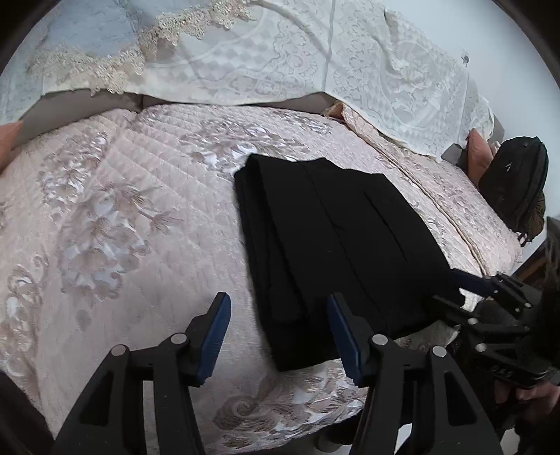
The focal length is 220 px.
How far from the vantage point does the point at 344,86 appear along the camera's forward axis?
46.9 cm

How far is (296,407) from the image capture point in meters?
0.11

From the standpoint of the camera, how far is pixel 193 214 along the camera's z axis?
0.18 meters

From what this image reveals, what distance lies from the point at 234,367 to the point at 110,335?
0.280 ft

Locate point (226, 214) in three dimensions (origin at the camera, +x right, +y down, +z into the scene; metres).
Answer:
(-0.046, -0.024, 0.192)

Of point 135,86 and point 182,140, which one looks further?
point 135,86

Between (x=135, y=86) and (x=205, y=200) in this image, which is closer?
(x=205, y=200)

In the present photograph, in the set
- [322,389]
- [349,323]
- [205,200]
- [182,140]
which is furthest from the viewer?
[182,140]

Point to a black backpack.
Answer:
(515, 182)

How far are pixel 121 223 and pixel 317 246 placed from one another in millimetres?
173

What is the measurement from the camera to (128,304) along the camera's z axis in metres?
0.12

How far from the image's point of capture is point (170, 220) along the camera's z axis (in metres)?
0.17

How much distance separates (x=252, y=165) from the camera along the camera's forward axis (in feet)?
0.68

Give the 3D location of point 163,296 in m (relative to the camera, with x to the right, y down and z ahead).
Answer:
(-0.077, 0.038, 0.130)

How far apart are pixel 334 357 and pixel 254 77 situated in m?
0.56

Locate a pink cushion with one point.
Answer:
[478,158]

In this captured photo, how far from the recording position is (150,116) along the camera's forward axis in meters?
0.35

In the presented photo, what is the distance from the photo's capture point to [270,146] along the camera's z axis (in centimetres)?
30.7

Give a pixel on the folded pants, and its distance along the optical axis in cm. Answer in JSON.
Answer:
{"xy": [336, 238], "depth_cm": 16.5}

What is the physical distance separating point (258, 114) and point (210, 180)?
0.947ft
